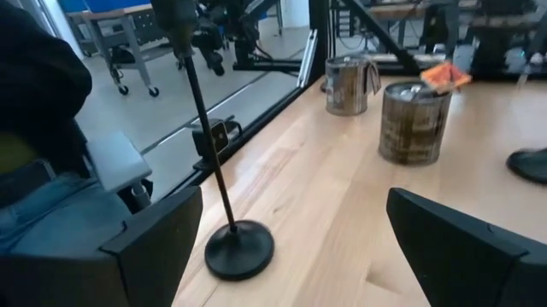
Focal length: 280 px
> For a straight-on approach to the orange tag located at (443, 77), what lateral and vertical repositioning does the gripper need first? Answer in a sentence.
To aim the arm at the orange tag located at (443, 77), jog it 19.9 cm right and 2.3 cm up.
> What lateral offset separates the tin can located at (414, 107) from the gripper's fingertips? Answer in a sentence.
To be in line with the tin can located at (414, 107), the fingertips should slide 15.1 cm right.
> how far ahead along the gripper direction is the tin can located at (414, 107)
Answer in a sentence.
The forward distance from the fingertips along the gripper's axis to the tin can located at (414, 107) is 21.7 cm.
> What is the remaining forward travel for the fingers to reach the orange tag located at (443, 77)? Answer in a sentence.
In the pointing direction, the distance still to close between the jaws and the orange tag located at (443, 77) is 25.3 cm.
